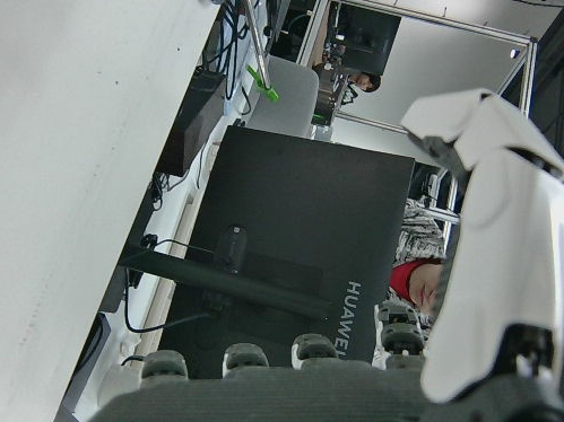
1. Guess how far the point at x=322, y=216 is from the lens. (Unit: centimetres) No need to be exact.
81
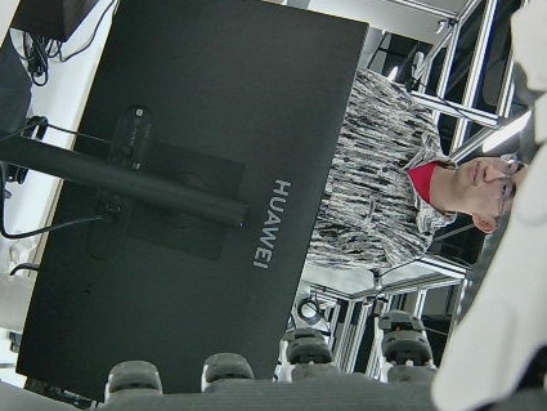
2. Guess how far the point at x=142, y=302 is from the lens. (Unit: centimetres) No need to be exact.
72
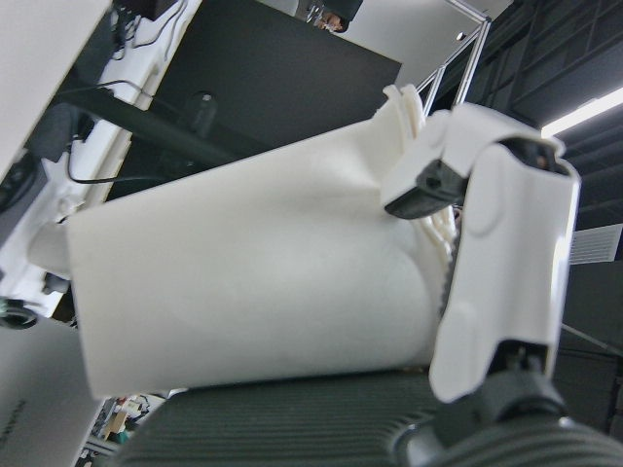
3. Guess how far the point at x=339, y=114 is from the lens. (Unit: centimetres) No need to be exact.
67
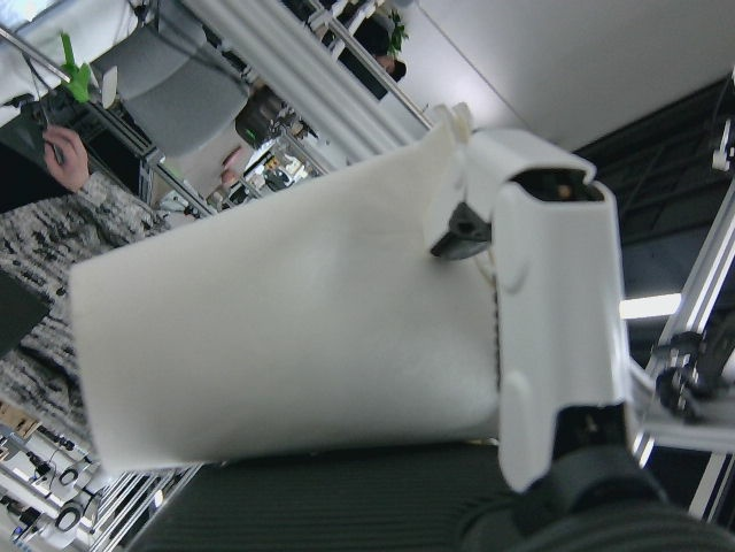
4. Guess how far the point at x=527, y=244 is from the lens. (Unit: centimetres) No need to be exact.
9
